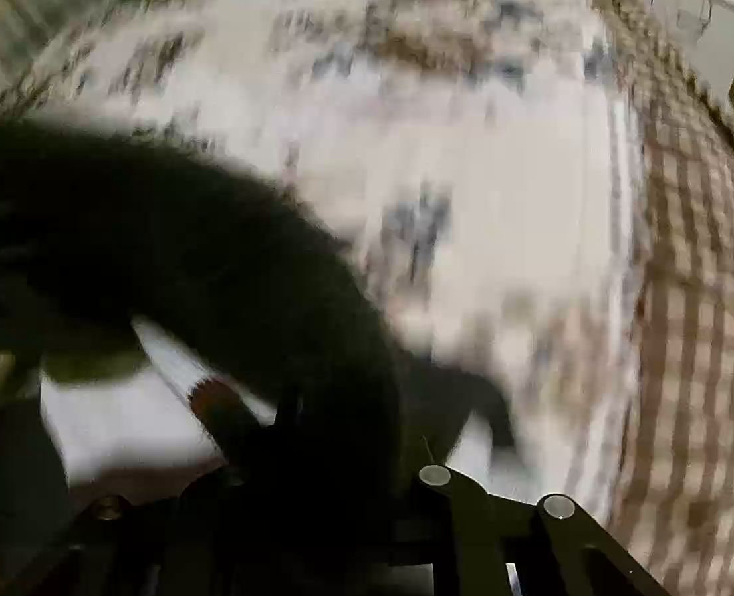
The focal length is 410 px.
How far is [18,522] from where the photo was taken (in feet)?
0.691

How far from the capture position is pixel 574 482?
0.691 feet

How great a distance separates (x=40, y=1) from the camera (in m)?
1.075

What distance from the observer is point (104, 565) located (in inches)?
2.15

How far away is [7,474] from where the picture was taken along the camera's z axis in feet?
0.760

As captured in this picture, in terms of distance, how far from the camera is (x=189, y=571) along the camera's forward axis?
2.26 inches

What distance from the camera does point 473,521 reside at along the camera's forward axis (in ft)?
0.248

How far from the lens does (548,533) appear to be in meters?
0.071
